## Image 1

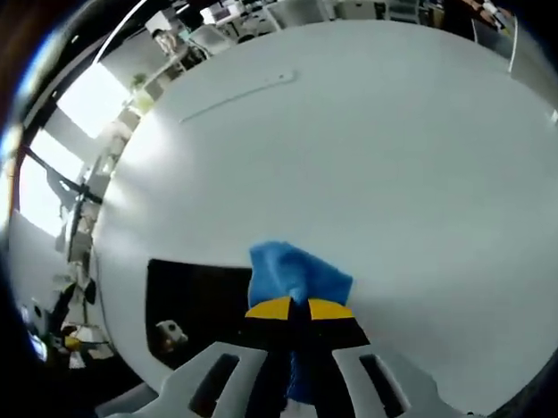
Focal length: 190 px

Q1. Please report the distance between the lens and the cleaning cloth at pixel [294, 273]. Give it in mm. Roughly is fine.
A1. 113

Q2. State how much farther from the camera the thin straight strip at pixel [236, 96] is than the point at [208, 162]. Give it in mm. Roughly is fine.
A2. 68

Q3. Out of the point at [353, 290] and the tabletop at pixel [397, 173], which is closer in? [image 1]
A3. point at [353, 290]

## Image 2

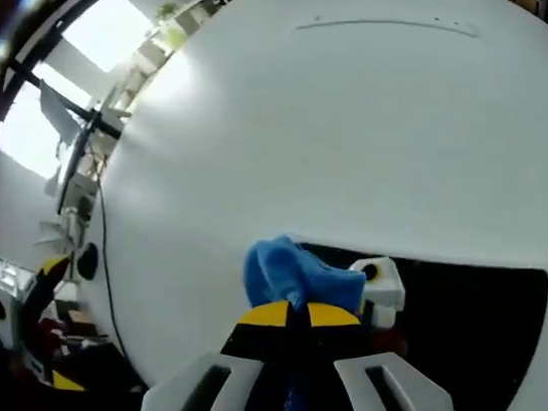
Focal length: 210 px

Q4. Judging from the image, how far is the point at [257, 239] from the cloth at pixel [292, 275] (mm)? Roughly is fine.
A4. 61

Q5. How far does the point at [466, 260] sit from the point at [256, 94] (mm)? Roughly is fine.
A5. 261

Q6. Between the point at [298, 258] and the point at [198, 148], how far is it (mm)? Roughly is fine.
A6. 191

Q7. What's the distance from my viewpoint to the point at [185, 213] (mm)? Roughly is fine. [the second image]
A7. 215

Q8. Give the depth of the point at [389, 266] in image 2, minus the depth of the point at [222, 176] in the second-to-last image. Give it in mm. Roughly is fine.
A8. -136

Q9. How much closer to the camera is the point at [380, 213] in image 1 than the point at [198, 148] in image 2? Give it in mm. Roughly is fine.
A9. 85

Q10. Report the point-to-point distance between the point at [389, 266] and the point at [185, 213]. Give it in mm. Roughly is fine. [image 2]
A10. 197

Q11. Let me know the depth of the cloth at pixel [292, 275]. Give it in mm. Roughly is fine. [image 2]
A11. 112

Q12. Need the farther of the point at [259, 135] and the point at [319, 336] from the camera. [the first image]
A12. point at [259, 135]

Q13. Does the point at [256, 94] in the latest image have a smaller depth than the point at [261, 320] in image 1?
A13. No.

